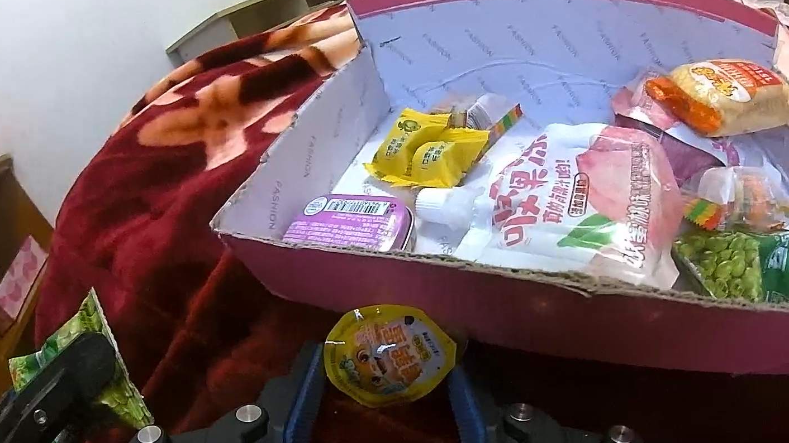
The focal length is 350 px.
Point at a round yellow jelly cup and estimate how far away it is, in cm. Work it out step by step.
Position in the image: (386, 355)
Opposite edges: (342, 316), (429, 393)
Size in the image = √((429 − 342)² + (393 − 316)²) = 116 px
Physical size ≈ 3.8 cm
Depth = focal length × physical size ÷ size in the image = 350 × 3.8 ÷ 116 = 11.5 cm
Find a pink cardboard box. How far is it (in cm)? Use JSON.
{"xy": [498, 319], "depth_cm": 8.6}
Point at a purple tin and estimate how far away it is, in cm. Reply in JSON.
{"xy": [348, 220], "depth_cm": 14.4}
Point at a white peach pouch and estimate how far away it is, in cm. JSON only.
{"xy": [570, 203], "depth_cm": 9.3}
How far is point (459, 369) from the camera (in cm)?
9.8
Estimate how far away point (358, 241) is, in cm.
13.5
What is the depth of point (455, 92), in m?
0.207
